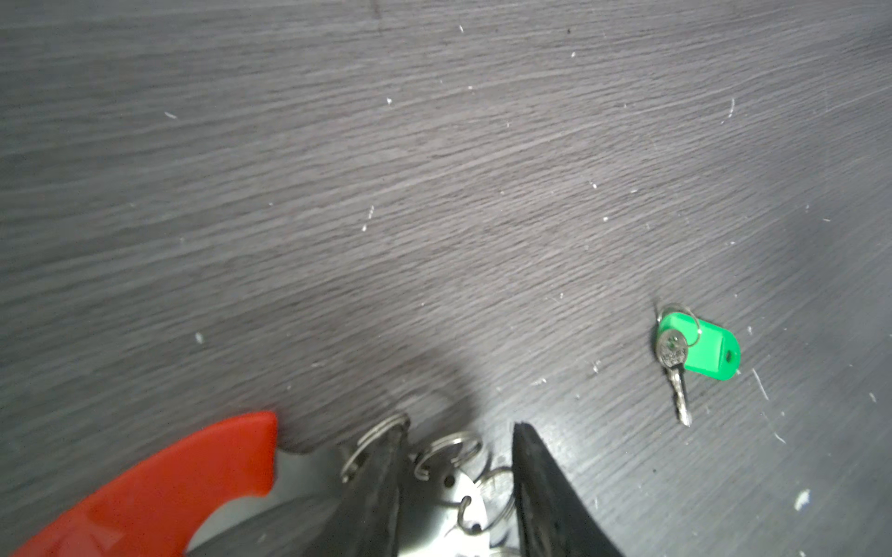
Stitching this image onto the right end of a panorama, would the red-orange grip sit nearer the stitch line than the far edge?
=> yes
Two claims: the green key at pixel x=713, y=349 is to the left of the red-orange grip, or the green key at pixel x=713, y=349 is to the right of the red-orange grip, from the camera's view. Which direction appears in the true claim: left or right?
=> right
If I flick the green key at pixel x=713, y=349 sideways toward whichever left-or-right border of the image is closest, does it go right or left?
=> right
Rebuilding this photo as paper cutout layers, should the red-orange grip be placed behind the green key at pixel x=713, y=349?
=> no
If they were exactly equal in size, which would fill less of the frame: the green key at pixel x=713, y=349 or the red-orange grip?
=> the green key
